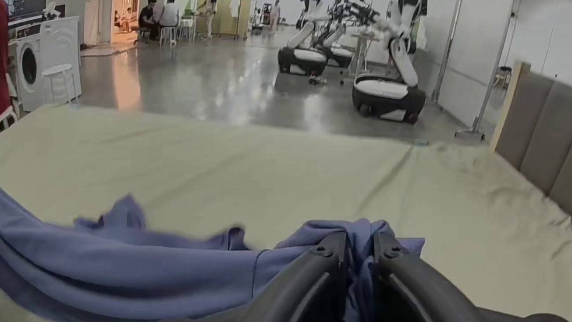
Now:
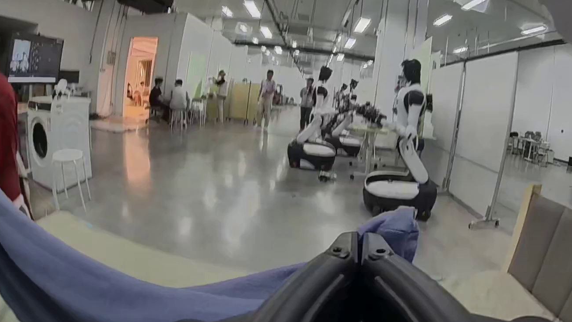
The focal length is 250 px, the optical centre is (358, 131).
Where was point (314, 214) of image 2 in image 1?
[303, 109]
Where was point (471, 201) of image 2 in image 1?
[459, 112]
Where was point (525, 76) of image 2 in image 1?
[525, 14]
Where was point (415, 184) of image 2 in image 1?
[404, 86]
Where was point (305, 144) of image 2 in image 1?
[296, 49]
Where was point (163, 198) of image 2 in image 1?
[152, 102]
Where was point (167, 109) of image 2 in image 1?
[156, 28]
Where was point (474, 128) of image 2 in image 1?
[468, 42]
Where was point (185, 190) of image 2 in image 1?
[174, 94]
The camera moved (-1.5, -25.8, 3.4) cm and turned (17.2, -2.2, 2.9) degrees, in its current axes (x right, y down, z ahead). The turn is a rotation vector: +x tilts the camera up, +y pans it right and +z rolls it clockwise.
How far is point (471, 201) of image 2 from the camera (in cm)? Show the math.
In image 1: (459, 112)
Lens distortion: too large to triangulate
Depth by eye ≈ 266.0 cm
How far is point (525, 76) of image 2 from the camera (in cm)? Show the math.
In image 1: (525, 14)
Lens distortion: too large to triangulate
Depth by eye ≈ 801.2 cm
